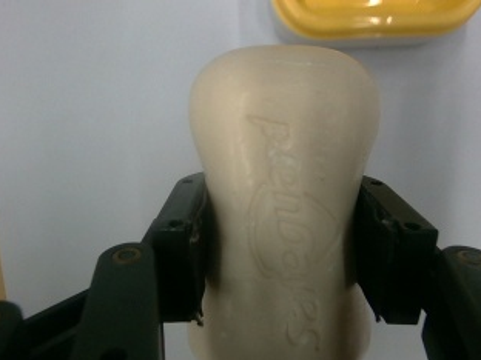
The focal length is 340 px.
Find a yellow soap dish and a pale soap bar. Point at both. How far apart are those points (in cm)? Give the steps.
Yellow soap dish: at (336, 22), depth ≈ 14.2 cm
Pale soap bar: at (284, 100), depth ≈ 6.7 cm
Difference in the image plane ≈ 6.1 cm
Depth difference = 14.2 − 6.7 = 7.5 cm
Total distance = √(difference in the image plane² + depth difference²) = √(6.1² + 7.5²) = 9.7 cm
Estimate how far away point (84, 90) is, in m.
0.179
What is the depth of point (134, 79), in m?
0.179
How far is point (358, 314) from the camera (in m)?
0.077
